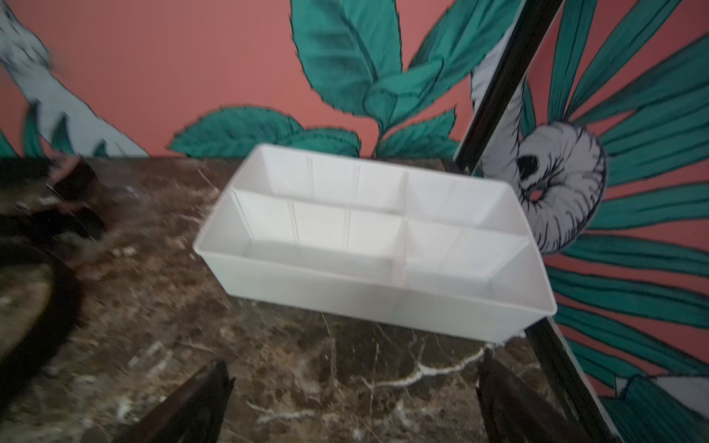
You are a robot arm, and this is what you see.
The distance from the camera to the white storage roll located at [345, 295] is 9.1 inches.
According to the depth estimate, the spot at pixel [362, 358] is 9.6 inches from the camera.
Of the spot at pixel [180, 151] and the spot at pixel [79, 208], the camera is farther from the spot at pixel [180, 151].
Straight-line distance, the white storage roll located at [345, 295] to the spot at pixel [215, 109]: 14.2 inches.
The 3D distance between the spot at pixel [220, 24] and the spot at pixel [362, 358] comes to 16.5 inches.
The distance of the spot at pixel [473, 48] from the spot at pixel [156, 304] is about 20.3 inches.
